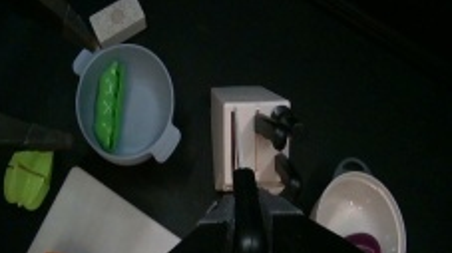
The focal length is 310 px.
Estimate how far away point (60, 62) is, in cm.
46.3
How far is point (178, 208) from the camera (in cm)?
43.1
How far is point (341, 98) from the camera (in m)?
0.503
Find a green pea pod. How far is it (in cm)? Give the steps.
Location: (112, 84)
Endpoints: (95, 104), (121, 107)
Span in pixels = √((121 - 95)² + (107 - 104)²) = 26 px
Physical span ≈ 3.3 cm
Distance = focal length · physical span / span in pixels = 310 · 3.3 / 26 = 39.3 cm
